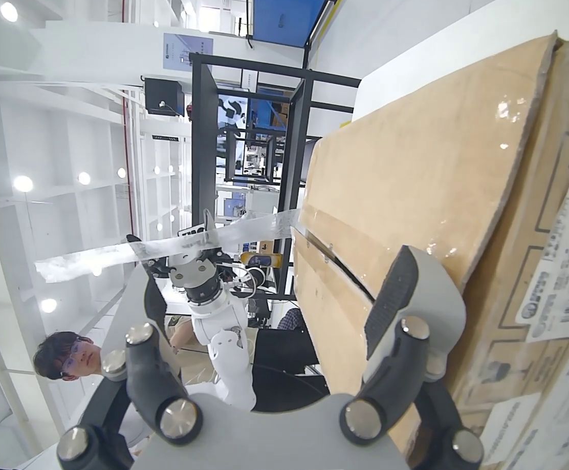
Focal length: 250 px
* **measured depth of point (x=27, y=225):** 336 centimetres
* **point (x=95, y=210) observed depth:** 460 centimetres
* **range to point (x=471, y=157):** 9 centimetres
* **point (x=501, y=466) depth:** 11 centimetres
